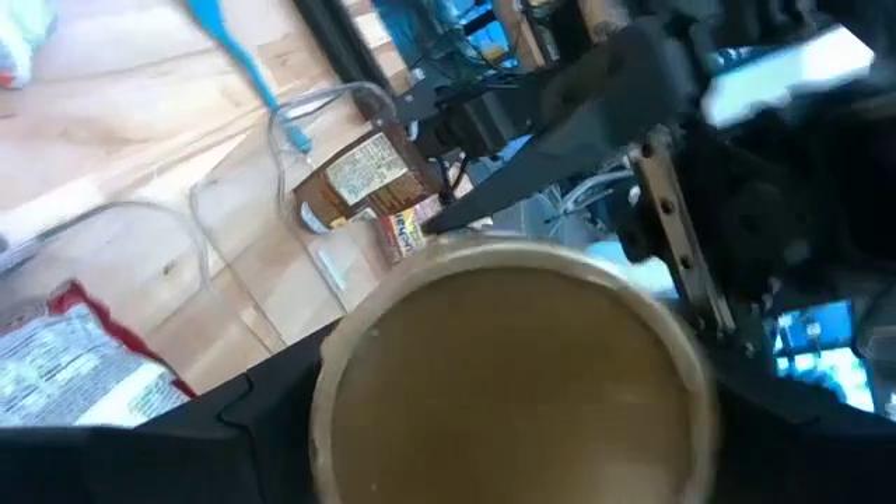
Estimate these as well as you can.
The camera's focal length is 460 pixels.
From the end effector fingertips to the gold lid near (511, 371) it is 1.6 inches.
